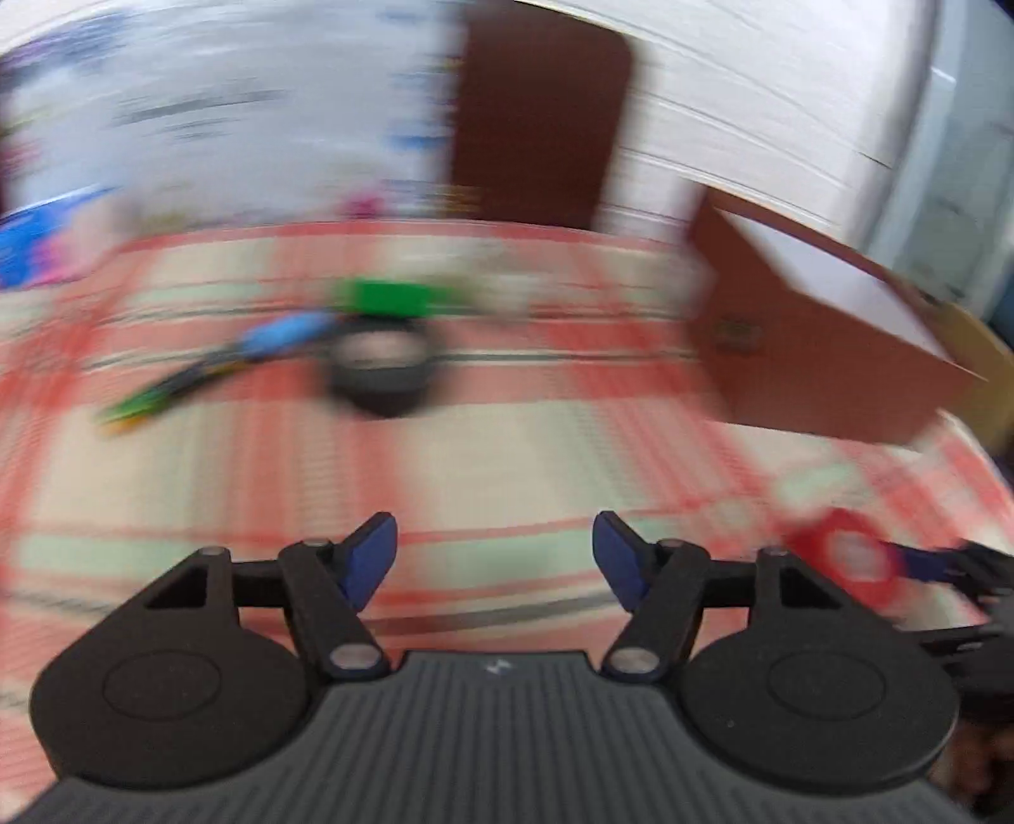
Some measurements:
* **estimated width of the black tape roll (centimetres):** 6.1
* **depth at the black tape roll (centimetres):** 25.0
